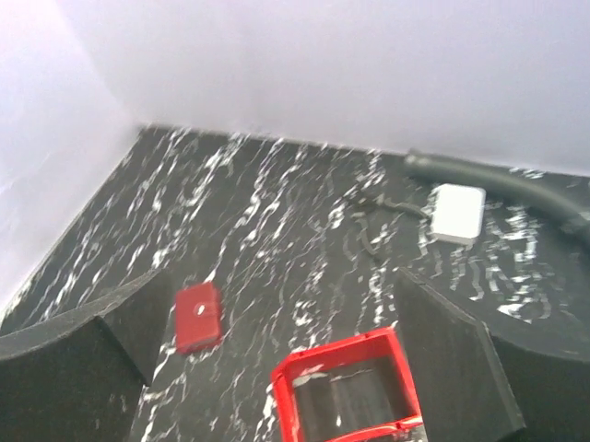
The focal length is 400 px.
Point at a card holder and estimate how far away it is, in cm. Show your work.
Location: (197, 316)
Edge pixels: (196, 285), (199, 350)
Size in the image = sqrt((199 - 196)^2 + (350 - 285)^2) = 65 px
Physical size: about 11.3 cm
Depth = focal length * physical size / size in the image = 400 * 11.3 / 65 = 69.5 cm
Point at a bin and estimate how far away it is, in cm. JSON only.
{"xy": [283, 391], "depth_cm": 53.6}
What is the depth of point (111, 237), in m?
0.831
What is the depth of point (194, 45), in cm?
78.3
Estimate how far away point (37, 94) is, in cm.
81.7
